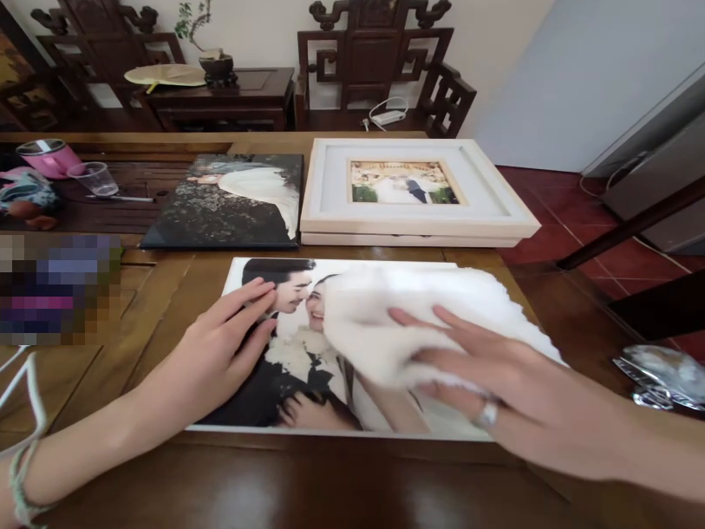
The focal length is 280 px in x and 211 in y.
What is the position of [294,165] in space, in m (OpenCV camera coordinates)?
(-0.102, -0.227, 0.459)

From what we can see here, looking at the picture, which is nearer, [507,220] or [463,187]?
[507,220]

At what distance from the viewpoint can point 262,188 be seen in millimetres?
402

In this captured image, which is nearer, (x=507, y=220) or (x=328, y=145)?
(x=507, y=220)

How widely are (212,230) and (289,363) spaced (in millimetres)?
231

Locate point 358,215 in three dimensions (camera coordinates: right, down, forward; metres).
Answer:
(0.004, -0.077, 0.326)

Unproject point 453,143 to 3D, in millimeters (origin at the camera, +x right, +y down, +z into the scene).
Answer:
(158, -260, 466)

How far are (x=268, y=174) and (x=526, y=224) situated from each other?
0.366m

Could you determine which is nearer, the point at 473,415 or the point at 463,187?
the point at 473,415

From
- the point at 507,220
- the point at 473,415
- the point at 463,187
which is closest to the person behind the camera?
the point at 473,415

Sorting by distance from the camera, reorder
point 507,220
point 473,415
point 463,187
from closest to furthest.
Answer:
point 473,415 < point 507,220 < point 463,187

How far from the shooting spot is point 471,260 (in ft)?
1.199

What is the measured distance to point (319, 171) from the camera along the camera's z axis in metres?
0.375

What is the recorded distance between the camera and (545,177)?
2.142 metres

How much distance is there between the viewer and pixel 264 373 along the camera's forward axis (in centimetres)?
22.6

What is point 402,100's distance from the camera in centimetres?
115.5

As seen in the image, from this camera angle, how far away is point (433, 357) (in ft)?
0.587

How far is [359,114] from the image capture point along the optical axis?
1.145 m

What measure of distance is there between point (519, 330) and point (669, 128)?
237.6 centimetres

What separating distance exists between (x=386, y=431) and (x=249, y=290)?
0.175 metres

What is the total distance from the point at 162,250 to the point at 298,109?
32.16 inches

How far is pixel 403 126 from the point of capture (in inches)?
46.22

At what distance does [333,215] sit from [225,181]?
0.741 ft
